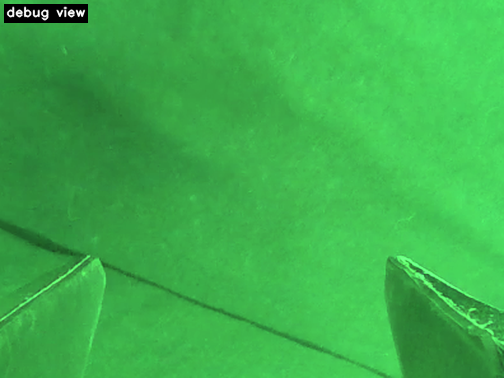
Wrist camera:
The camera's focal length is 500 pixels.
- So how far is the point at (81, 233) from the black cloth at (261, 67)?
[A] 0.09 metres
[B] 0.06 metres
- A
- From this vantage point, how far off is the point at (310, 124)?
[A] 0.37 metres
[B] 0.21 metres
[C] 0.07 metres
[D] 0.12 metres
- B
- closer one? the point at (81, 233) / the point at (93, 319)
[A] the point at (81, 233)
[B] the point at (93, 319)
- B
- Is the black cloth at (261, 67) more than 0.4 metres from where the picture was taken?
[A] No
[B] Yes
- A
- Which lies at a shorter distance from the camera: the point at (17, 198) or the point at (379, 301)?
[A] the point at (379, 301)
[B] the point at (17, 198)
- B
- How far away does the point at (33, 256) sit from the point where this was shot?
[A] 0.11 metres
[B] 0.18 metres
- B
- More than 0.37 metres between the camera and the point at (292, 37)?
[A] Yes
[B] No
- B
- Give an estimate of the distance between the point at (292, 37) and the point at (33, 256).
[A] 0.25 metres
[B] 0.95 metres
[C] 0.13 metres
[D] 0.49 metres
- C
